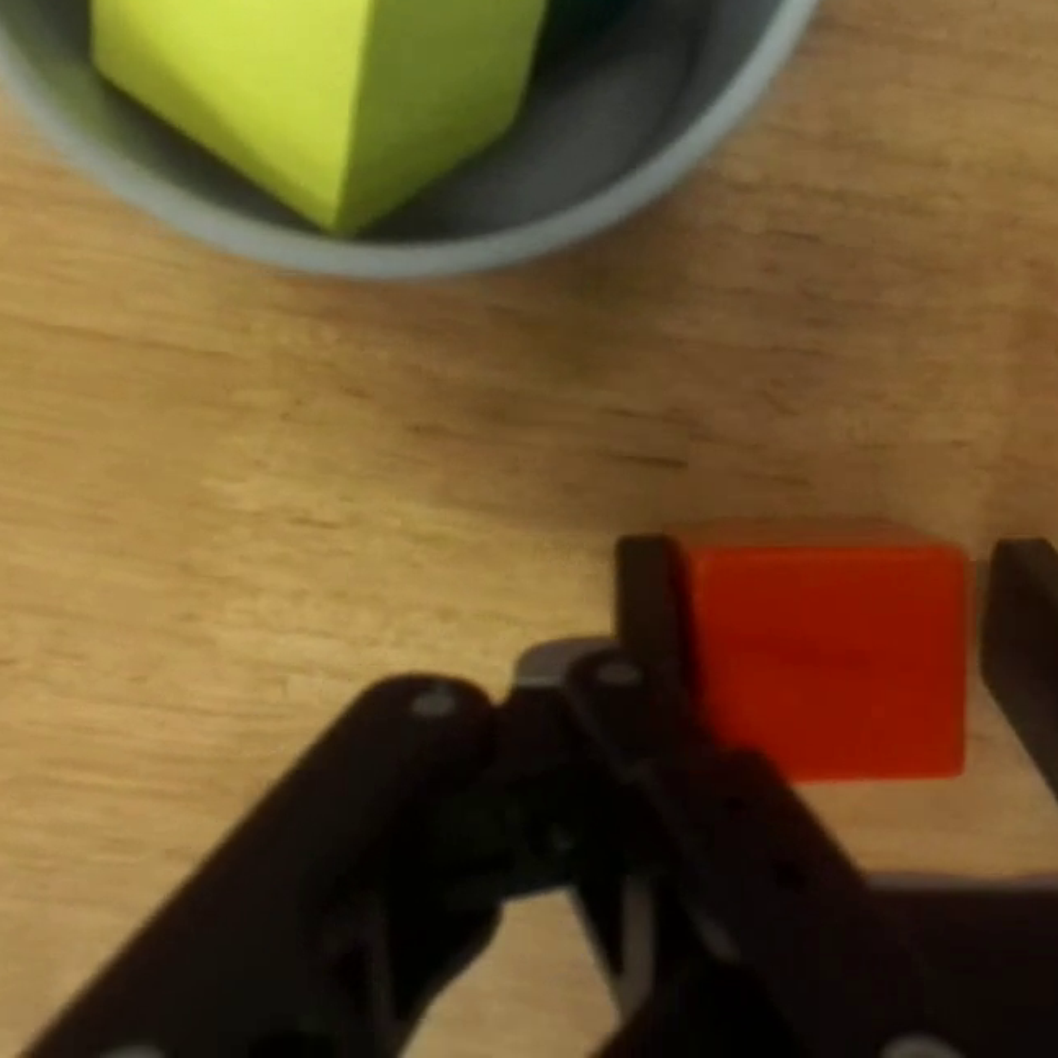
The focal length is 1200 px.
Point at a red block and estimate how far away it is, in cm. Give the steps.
Pixel: (831, 656)
Edge pixels: (823, 532), (826, 781)
Apparent size = sqrt((826 - 823)^2 + (781 - 532)^2) = 249 px
Actual size ≈ 3.0 cm
Depth = focal length * actual size / apparent size = 1200 * 3.0 / 249 = 14.5 cm
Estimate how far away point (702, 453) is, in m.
0.17
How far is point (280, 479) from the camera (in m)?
0.17
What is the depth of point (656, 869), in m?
0.10
